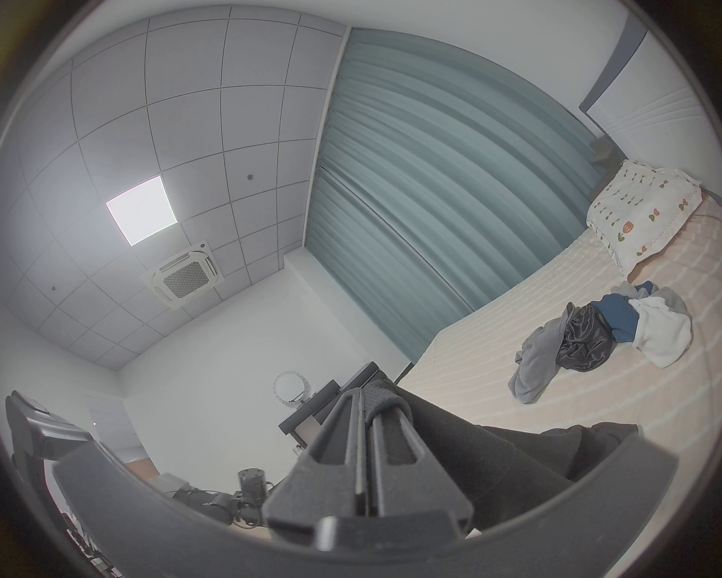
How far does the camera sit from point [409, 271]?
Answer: approx. 83.3 in
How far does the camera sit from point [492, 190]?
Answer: approx. 45.6 in
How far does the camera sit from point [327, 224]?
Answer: approx. 108.4 in
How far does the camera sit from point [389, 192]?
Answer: approx. 70.4 in
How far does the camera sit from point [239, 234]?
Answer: approx. 89.5 in
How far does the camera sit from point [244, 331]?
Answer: approx. 113.0 in
